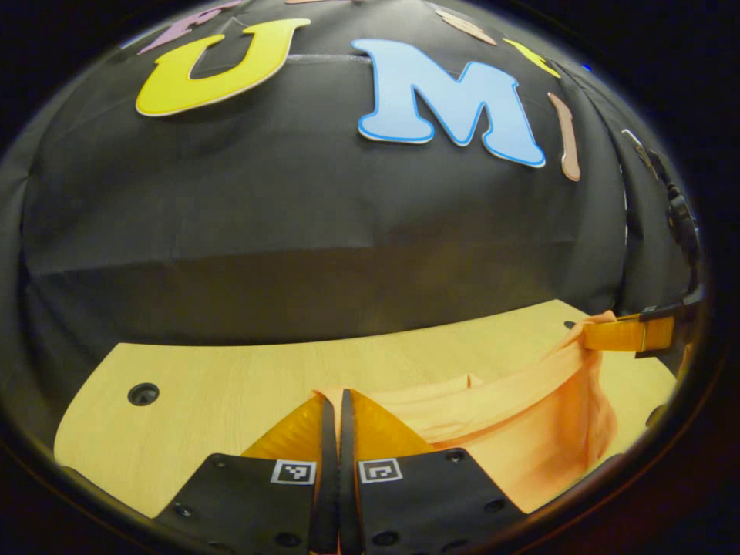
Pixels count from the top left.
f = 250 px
Which is the closer of the two, the wooden table at [205, 401] or the point at [236, 153]?
[1] the point at [236, 153]
[2] the wooden table at [205, 401]

2

The point at [230, 302] — depth?
[1] 187mm
[2] 617mm
[3] 340mm

3

Farther one, the point at [315, 317] or the point at [271, 157]?
[1] the point at [271, 157]
[2] the point at [315, 317]

2

From the point at [315, 317], how far is the wooden table at [205, 401]?
[1] 351mm
[2] 149mm
[3] 540mm
[4] 229mm

4

